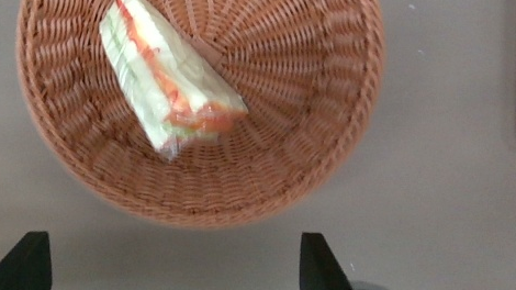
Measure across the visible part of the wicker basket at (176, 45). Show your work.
Actual span ~ 28.8 cm
Endpoints: (18, 45), (382, 45)
Span in pixels = 382 - 18 = 364 px
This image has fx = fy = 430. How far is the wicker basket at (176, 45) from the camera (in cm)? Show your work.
Depth = focal length * actual span / span in pixels = 430 * 28.8 / 364 = 34.0 cm
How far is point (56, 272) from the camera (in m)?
0.465
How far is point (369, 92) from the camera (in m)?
0.344
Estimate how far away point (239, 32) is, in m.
0.372
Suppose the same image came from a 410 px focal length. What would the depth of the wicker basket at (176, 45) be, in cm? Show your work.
Depth = focal length * actual span / span in pixels = 410 * 28.8 / 364 = 32.4 cm
